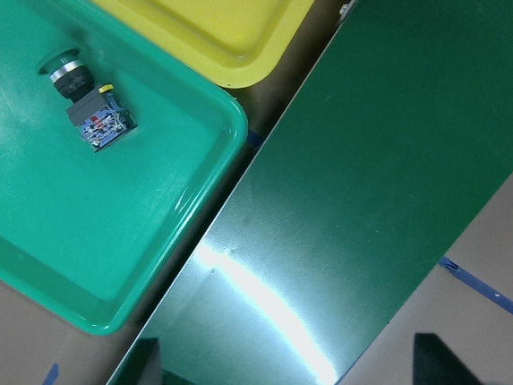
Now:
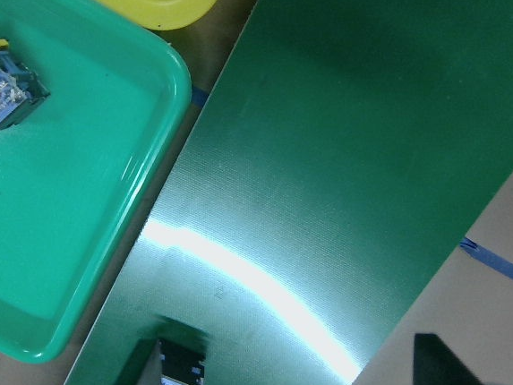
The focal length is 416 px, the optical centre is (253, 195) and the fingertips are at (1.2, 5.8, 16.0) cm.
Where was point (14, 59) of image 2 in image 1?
[115, 98]
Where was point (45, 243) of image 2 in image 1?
[116, 240]
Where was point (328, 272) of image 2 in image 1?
[328, 288]
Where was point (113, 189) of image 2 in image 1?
[176, 200]
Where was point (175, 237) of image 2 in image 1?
[216, 260]
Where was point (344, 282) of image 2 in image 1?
[339, 295]
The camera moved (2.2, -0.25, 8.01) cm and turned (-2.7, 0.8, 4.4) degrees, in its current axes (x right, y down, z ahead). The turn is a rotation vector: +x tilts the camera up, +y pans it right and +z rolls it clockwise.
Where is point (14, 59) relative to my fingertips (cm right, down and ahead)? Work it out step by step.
In image 1: (115, 98)
Lens distortion: small
With the camera's turn undone = (115, 98) rotated by (2.7, -0.8, -4.4) degrees = (99, 88)
Disparity in x = 99 - 14 = 85 px
Pixels from centre = 99 - 253 = -154 px
Depth = (focal length · move right - pixels from centre · move ahead) / disparity = (416 · 2.2 - (-154) · 8.01) / 85 = (915.2 - (-1233.54)) / 85 = 2148.74 / 85 = 25.3 cm
Right of the camera = (x - centre x) · depth / focal length = (14 - 253) · 25.3 / 416 = -14.5 cm
Down from the camera = (y - centre y) · depth / focal length = (59 - 195) · 25.3 / 416 = -8.3 cm
From the fingertips = (right, down, depth) - fingertips = (-14.5, -8.3, 25.3) - (1.2, 5.8, 16.0) = (-15.7, -14.1, 9.3) cm
Between the fingers? no
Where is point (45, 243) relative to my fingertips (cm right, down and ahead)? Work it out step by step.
In image 1: (116, 240)
Lens distortion: small
With the camera's turn undone = (116, 240) rotated by (2.7, -0.8, -4.4) degrees = (113, 231)
Disparity in x = 113 - 45 = 68 px
Pixels from centre = 113 - 253 = -140 px
Depth = (focal length · move right - pixels from centre · move ahead) / disparity = (416 · 2.2 - (-140) · 8.01) / 68 = (915.2 - (-1121.4)) / 68 = 2036.6 / 68 = 29.9 cm
Right of the camera = (x - centre x) · depth / focal length = (45 - 253) · 29.9 / 416 = -14.9 cm
Down from the camera = (y - centre y) · depth / focal length = (243 - 195) · 29.9 / 416 = 3.4 cm
From the fingertips = (right, down, depth) - fingertips = (-14.9, 3.4, 29.9) - (1.2, 5.8, 16.0) = (-16.1, -2.4, 13.9) cm
Between the fingers? no
